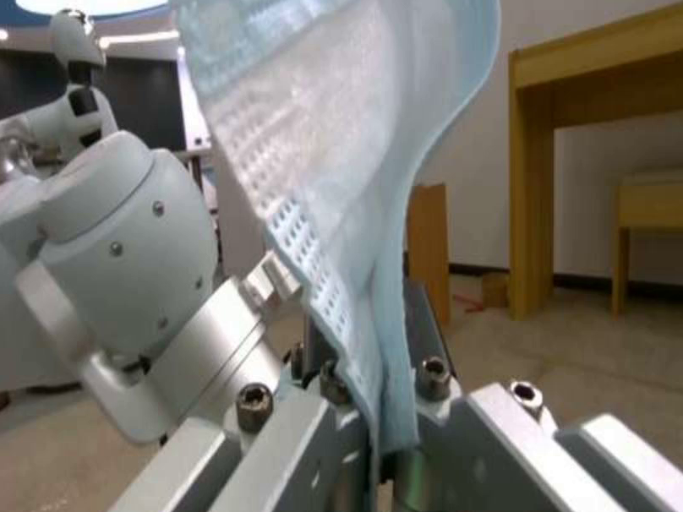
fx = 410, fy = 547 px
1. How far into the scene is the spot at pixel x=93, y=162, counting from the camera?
0.215 m
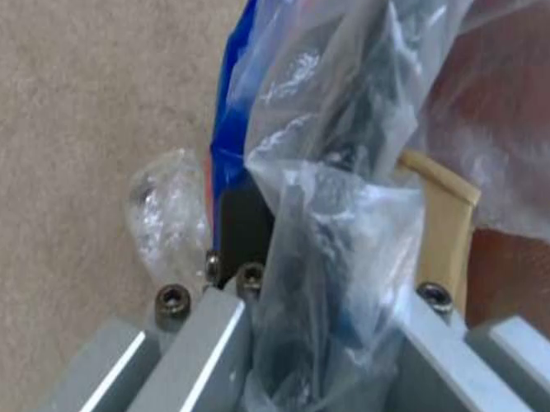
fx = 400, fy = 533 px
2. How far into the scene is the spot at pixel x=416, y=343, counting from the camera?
0.080 m
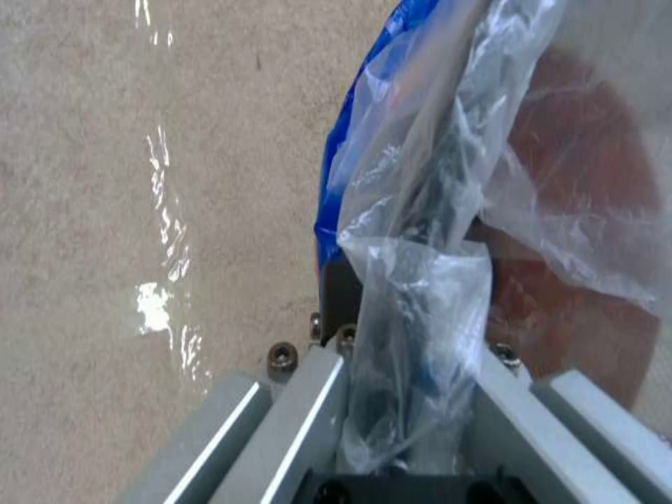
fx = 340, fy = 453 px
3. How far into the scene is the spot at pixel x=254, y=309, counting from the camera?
0.422 m
